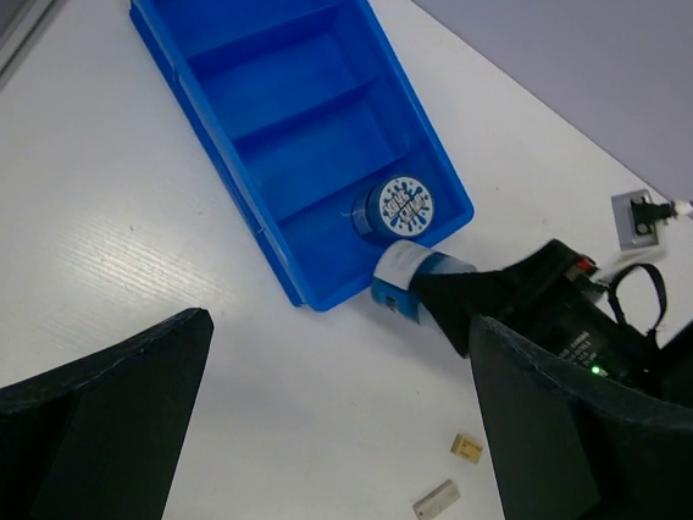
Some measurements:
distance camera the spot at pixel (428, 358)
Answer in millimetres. Approximately 547 mm.
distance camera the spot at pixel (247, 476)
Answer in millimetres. Approximately 470 mm.
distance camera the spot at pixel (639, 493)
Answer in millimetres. Approximately 59 mm.
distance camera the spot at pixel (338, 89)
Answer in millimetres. Approximately 533 mm.
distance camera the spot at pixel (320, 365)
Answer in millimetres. Approximately 504 mm.
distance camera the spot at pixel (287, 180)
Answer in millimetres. Approximately 506 mm.
